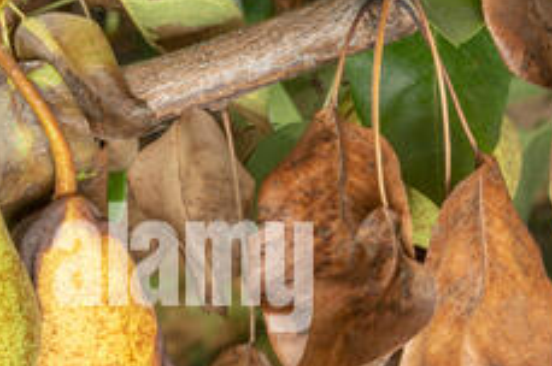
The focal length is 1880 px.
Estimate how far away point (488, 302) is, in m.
0.541
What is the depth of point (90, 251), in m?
0.537
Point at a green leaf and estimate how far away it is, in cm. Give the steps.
Pixel: (423, 104)
Endpoints: (353, 95), (502, 114)
Size in pixels = sqrt((502 - 353)^2 + (114 - 95)^2) = 150 px
Real size: about 5.0 cm
Depth = focal length * real size / size in pixels = 1880 * 5.0 / 150 = 62.7 cm
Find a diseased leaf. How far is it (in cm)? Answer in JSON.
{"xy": [341, 280], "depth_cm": 54.1}
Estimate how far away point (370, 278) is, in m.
0.537
